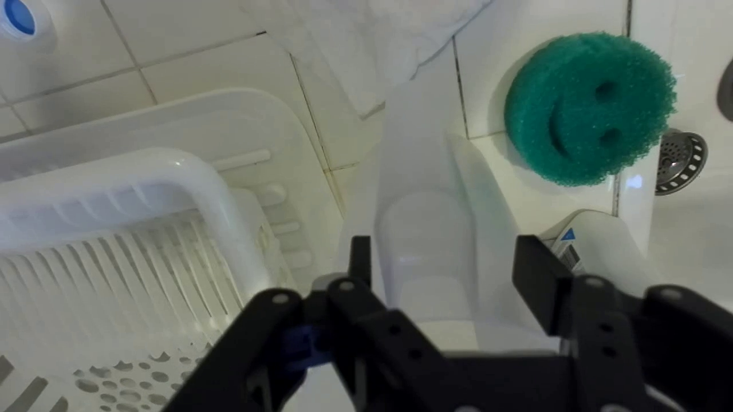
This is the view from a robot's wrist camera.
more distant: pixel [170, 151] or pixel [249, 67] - pixel [249, 67]
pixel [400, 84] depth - 290 millimeters
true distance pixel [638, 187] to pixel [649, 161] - 23 millimeters
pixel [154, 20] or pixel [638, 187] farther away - pixel [638, 187]
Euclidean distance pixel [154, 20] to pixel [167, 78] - 38 millimeters
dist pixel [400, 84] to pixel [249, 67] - 105 millimeters
